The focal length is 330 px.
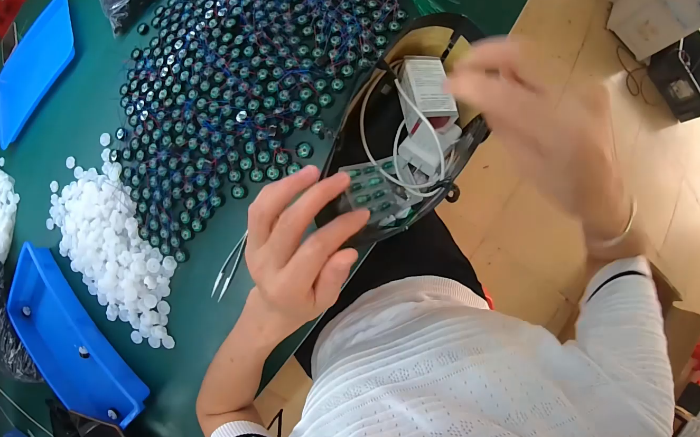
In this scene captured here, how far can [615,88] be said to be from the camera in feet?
3.46

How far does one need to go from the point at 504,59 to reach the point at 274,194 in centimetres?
16.3

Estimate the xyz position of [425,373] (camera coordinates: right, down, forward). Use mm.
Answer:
(68, 143, 266)

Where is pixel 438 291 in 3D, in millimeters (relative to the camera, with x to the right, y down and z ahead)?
(135, 115, 479)

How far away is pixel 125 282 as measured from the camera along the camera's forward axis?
38.4cm

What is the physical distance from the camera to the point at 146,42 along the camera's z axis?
15.57 inches

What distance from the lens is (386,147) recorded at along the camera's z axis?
332 mm

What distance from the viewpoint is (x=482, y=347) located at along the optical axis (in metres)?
0.26

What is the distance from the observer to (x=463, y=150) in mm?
252

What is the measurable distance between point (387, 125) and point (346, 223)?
0.16 meters

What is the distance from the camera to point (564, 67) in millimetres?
1050

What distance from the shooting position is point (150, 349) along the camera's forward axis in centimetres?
40.8

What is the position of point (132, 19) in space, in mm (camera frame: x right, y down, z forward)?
(-382, -334, 388)

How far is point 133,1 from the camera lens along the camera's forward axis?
373mm
